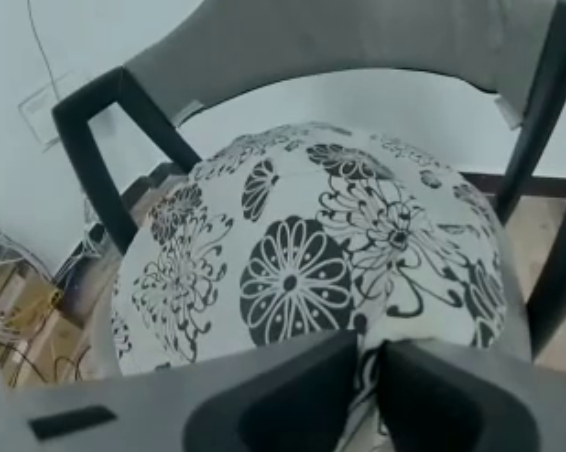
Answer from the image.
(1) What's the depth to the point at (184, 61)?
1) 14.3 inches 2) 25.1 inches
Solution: 1
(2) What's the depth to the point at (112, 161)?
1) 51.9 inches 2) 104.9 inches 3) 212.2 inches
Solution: 1
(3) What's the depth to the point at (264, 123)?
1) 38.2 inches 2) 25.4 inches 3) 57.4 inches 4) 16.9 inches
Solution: 1
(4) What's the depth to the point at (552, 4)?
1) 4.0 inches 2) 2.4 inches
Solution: 1
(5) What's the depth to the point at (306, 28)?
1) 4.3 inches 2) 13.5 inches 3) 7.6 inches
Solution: 2
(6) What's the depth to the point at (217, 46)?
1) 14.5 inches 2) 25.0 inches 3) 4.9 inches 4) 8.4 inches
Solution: 1
